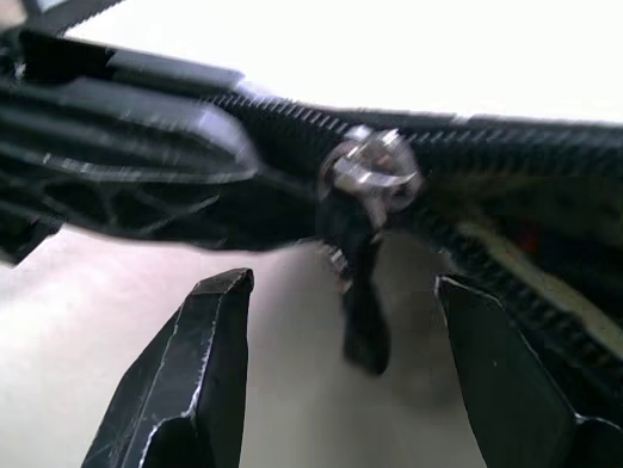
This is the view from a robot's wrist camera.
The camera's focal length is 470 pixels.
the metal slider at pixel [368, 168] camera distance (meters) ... 0.079
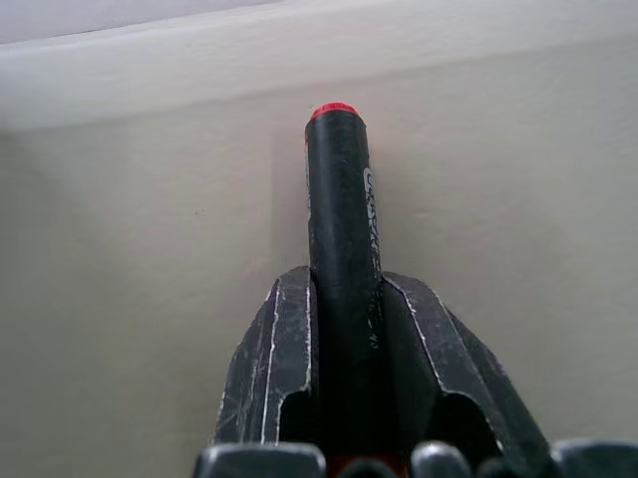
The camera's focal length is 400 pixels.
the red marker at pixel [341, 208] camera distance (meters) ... 0.097
